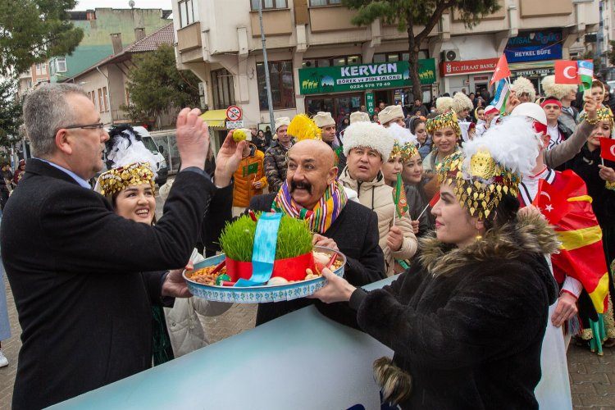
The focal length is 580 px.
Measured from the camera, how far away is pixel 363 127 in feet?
15.6

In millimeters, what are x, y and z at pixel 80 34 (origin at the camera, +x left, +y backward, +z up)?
(10889, -27625, 8211)

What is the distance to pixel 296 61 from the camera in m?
28.8

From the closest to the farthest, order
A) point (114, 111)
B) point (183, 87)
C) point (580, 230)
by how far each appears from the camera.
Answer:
point (580, 230) → point (183, 87) → point (114, 111)

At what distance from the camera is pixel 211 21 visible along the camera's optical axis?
2788cm

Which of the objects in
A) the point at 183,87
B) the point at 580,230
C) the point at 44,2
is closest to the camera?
the point at 580,230

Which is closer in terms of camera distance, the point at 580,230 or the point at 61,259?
the point at 61,259

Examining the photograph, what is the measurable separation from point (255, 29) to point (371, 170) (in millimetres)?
24898

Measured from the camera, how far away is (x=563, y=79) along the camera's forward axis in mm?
5656

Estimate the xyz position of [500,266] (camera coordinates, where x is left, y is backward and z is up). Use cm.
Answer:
(-68, -204, -22)

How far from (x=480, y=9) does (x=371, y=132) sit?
2453cm

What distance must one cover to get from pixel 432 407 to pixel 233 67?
27.9 metres

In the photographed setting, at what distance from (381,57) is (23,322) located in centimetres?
2990

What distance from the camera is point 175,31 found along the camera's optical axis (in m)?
31.4

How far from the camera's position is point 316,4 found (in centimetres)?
2811

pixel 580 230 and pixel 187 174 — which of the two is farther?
pixel 580 230

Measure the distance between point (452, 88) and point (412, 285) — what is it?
29709 mm

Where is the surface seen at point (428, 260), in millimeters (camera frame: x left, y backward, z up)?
(-493, -2346, -226)

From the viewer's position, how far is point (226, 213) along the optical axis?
2.65 meters

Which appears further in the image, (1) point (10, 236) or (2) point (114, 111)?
(2) point (114, 111)

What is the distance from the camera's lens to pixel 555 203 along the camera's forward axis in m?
4.16

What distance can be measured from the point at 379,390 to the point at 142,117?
119 ft

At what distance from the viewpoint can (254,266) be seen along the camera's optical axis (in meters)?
2.23
